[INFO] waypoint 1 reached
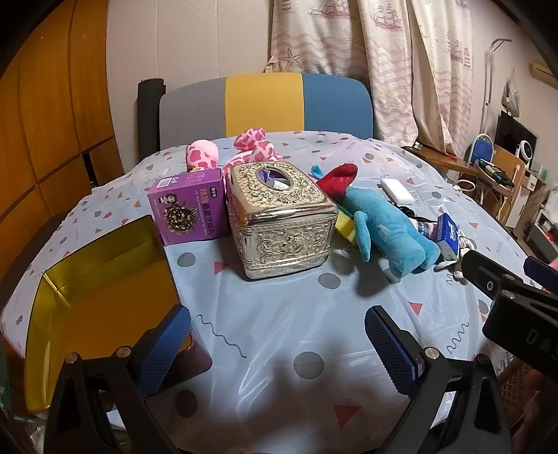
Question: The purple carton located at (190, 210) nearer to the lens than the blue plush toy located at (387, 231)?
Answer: No.

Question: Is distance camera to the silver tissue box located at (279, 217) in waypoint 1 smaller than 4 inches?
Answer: No.

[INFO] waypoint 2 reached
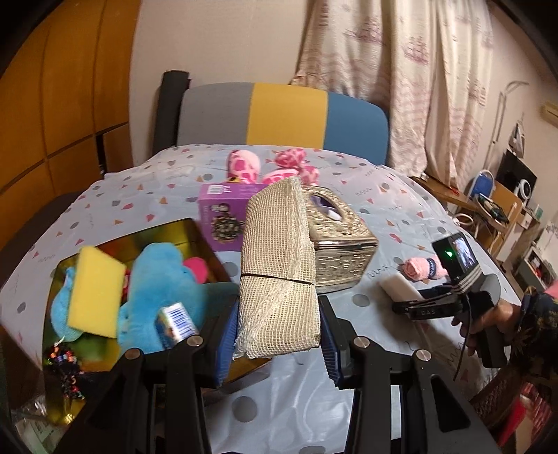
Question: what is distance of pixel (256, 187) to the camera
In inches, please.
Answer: 13.7 inches.

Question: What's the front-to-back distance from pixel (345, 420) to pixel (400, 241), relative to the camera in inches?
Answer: 12.2 inches.

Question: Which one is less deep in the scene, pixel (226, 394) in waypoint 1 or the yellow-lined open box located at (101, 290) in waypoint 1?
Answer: Pixel (226, 394) in waypoint 1.

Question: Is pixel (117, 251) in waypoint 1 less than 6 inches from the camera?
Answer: No.

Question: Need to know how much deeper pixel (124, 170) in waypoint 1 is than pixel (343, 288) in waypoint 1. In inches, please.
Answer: 37.9 inches.

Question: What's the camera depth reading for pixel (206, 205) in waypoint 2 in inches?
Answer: 12.0 inches.

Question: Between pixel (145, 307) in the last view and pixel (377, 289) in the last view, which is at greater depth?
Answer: Pixel (377, 289) in the last view.

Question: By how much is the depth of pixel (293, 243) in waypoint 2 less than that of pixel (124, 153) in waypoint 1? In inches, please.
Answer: 40.8 inches.

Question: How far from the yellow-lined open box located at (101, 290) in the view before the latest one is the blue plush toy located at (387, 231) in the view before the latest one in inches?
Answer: 17.5 inches.

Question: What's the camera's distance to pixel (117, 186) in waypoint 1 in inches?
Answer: 23.1 inches.

